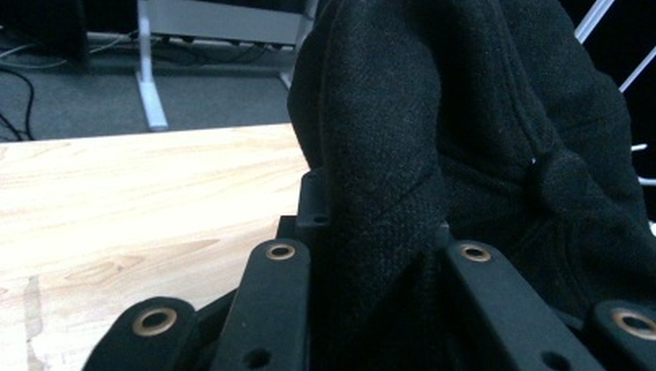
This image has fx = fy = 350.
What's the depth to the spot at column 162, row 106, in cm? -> About 149.3 centimeters.
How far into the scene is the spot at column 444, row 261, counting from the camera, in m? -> It's 0.075 meters away.
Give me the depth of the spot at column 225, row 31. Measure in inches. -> Maybe 63.8 inches.
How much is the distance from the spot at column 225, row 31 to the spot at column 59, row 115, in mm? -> ~777 millimeters
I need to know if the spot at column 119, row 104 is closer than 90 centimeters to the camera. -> nope
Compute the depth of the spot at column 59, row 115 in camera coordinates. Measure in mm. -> That's 1279 millimeters.
